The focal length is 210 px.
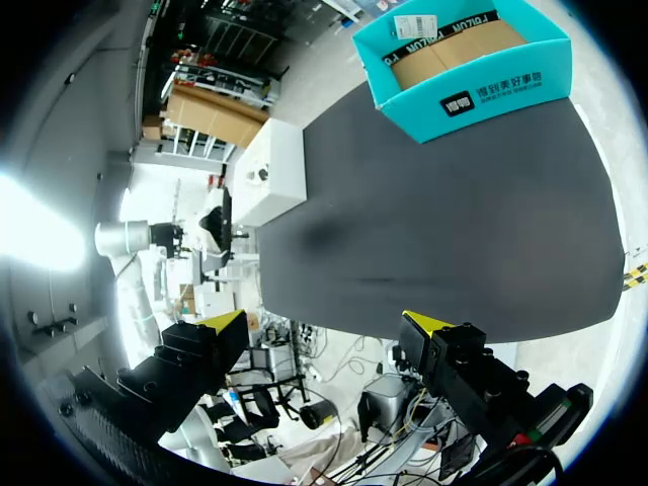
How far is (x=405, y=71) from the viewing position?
0.40 meters

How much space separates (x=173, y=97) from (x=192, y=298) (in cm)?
364.1

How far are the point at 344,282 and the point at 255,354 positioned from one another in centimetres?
176.1

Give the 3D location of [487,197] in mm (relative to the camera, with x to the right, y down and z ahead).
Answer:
(285, -71, 294)

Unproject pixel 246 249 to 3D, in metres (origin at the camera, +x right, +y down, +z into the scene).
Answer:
(-1.092, 0.152, 2.825)

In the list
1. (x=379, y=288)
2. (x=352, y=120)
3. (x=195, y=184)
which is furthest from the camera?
(x=195, y=184)

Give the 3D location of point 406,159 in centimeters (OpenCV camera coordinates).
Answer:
(17.7, -17.3, 42.5)

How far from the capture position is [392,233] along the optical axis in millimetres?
450

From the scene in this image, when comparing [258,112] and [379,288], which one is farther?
[258,112]

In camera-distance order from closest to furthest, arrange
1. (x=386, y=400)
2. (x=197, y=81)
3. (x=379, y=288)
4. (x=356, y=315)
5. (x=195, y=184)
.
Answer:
(x=379, y=288) < (x=356, y=315) < (x=386, y=400) < (x=197, y=81) < (x=195, y=184)

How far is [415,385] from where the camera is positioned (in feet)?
3.02

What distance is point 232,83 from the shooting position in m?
2.60

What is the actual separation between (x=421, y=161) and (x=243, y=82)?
3.75 meters

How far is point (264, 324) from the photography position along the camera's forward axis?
93.35 inches

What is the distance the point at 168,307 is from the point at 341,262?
1401 millimetres

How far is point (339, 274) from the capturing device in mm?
565

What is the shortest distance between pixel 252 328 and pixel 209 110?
11.098 feet

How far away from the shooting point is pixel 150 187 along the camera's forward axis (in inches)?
142.95

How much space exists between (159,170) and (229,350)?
18.764ft

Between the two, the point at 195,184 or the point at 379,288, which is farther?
the point at 195,184

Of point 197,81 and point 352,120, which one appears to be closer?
point 352,120

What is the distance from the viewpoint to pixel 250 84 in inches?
111.04

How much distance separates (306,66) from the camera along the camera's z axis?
94.04 inches
